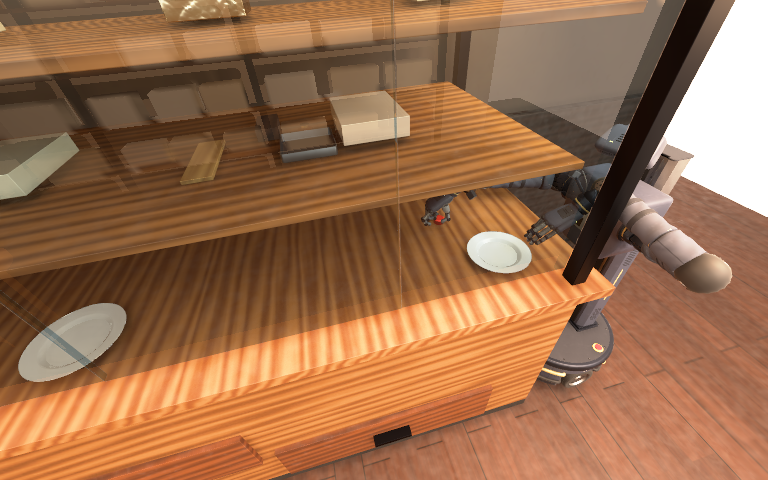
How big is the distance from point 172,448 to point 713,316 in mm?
2900

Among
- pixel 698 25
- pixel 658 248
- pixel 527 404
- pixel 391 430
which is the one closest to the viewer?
pixel 698 25

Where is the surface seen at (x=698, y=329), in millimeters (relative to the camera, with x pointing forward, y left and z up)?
(1895, -1897, -540)

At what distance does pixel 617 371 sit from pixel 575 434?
47.5 cm

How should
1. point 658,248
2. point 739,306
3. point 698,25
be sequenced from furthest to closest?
point 739,306, point 658,248, point 698,25

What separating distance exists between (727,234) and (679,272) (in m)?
2.72

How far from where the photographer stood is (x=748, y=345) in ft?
5.91

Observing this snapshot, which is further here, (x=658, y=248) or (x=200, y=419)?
(x=200, y=419)

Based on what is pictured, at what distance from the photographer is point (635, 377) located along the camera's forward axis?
169.9 centimetres

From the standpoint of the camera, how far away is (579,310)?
1602 millimetres

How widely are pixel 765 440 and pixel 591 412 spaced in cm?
73.2

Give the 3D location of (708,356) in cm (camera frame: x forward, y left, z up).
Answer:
(176.5, -182.3, -65.5)

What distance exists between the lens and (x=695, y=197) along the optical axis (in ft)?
9.57

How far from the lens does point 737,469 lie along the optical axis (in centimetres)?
137.5

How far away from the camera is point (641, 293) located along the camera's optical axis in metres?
2.12

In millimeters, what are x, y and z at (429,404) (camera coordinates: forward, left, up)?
(1306, -189, -684)

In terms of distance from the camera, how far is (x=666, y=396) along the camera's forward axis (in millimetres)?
1617

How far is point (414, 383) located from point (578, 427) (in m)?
0.99

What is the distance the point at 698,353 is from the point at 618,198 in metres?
1.72

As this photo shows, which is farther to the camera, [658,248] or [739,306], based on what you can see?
[739,306]

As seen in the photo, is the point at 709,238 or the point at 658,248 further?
the point at 709,238

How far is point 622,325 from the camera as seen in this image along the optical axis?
1943 mm

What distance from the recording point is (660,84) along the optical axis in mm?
642
